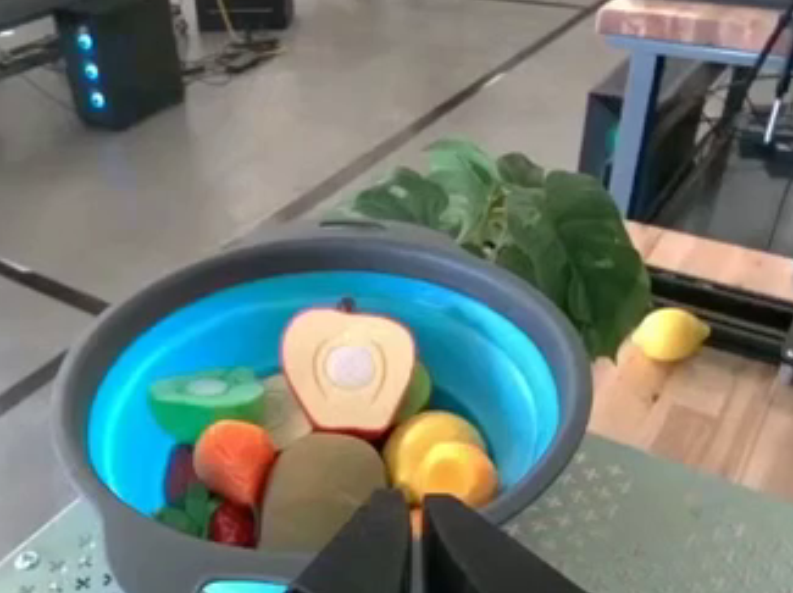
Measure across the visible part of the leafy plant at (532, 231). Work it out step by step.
Real size ≈ 14.7 cm
Opposite edges: (430, 170), (650, 301)
Size in the image = √((650 − 430)² + (301 − 170)²) = 256 px
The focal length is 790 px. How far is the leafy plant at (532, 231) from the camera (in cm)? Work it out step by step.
Depth = focal length × real size ÷ size in the image = 790 × 14.7 ÷ 256 = 45.4 cm
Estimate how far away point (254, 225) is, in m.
2.750
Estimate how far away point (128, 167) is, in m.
3.178
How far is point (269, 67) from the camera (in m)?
4.067
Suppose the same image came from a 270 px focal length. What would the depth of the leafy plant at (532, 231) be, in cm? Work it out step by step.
Depth = focal length × real size ÷ size in the image = 270 × 14.7 ÷ 256 = 15.5 cm
